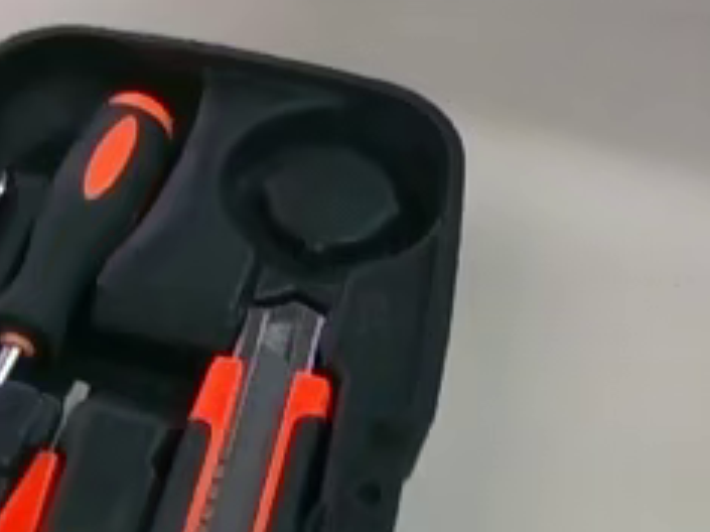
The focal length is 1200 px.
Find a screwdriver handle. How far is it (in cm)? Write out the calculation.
Position in the image: (107, 179)
Opposite edges: (45, 199), (117, 245)
Size in pixels = sqrt((117 - 45)**2 + (245 - 199)**2) = 85 px
Actual size ~ 2.2 cm
Distance from the camera = focal length * actual size / size in pixels = 1200 * 2.2 / 85 = 31.1 cm
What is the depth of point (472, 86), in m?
0.36
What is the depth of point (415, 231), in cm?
30.2
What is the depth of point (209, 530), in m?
0.24
